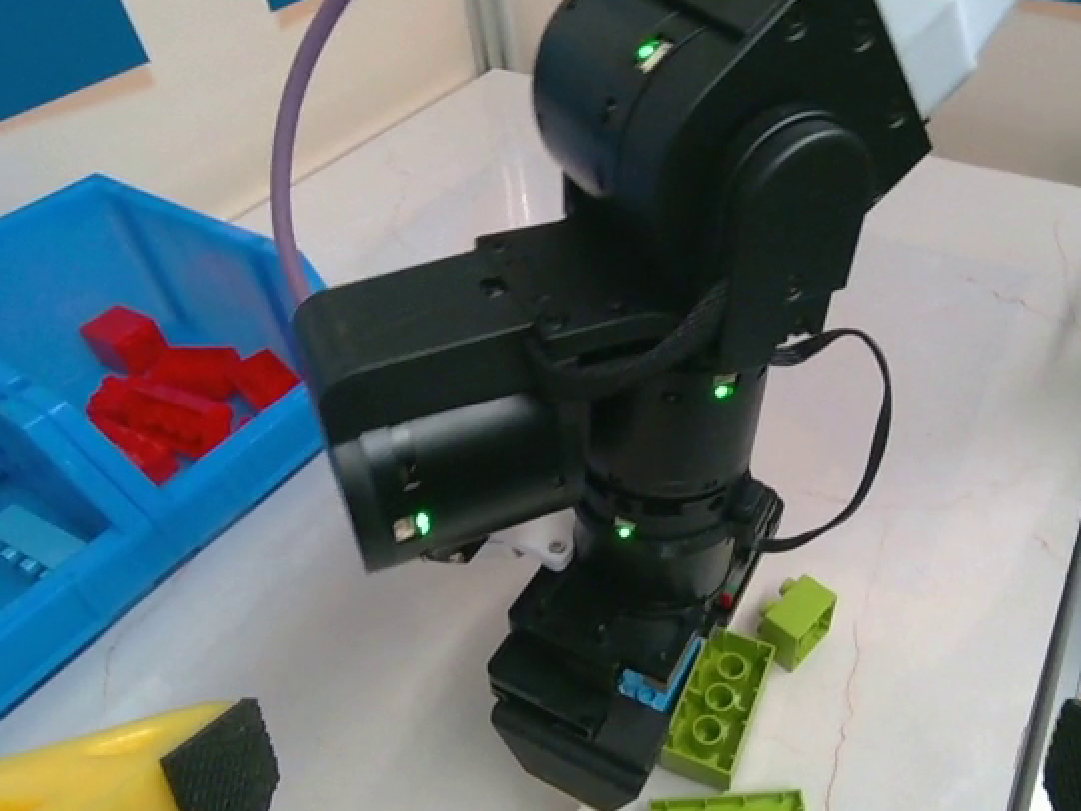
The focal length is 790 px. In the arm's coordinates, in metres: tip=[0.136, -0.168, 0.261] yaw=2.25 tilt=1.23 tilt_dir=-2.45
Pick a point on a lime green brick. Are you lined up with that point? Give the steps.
Lime green brick: pixel (796, 620)
Going straight down, the gripper lands: below the picture
Offset right in the picture ≈ 0.056 m
Offset up in the picture ≈ 0.155 m
Picture right, in the arm's axes = (cos(yaw), sin(yaw)) = (cos(2.25), sin(2.25)) = (-0.628, 0.778)
Picture up, in the arm's axes = (-sin(yaw), cos(yaw)) = (-0.778, -0.628)
Move = offset right * picture right + offset up * picture up = 0.056 * (-0.628, 0.778) + 0.155 * (-0.778, -0.628) = (-0.156, -0.054) m
Goal = tip + move = (0.136, -0.168) + (-0.156, -0.054) = (-0.020, -0.222) m
Length of the move = sqrt((-0.156)^2 + (-0.054)^2) = 0.165 m
Lined up (within 0.02 m)? 0.165 >= 0.02, so no
